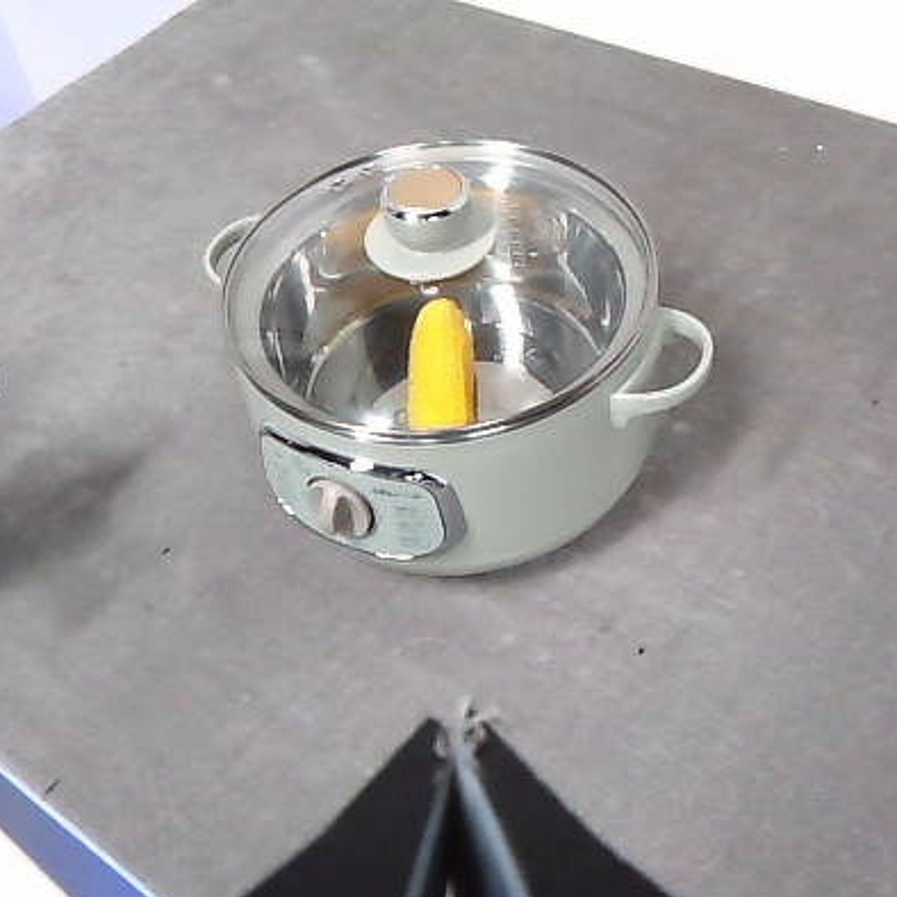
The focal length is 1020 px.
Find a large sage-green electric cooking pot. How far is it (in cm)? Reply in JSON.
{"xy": [470, 488], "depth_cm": 51.7}
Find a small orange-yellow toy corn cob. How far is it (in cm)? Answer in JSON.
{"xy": [440, 367], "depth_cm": 59.8}
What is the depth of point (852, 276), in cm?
71.9
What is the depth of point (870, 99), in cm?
82.0
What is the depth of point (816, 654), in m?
0.556
